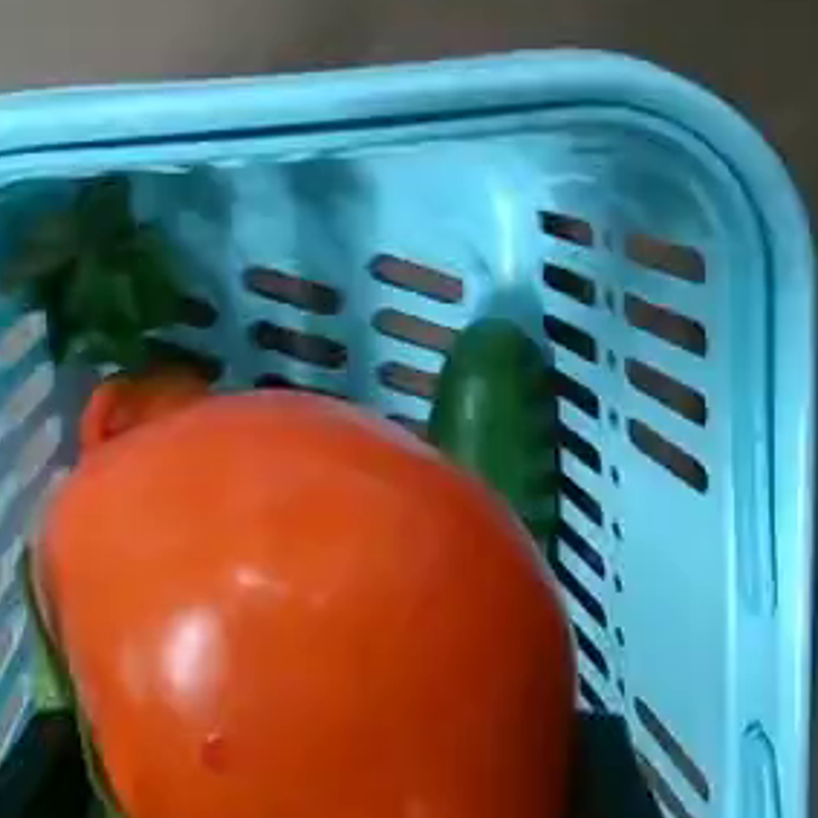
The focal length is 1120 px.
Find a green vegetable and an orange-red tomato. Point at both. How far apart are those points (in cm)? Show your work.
Green vegetable: pixel (487, 414), depth ≈ 34.3 cm
Orange-red tomato: pixel (310, 712), depth ≈ 12.4 cm
Offset in the image plane ≈ 4.3 cm
Depth offset = 34.3 - 12.4 = 21.9 cm
Total distance = √(offset in the image plane² + depth offset²) = √(4.3² + 21.9²) = 22.3 cm
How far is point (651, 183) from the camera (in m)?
0.252
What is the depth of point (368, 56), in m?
0.351
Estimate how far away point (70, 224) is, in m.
0.300
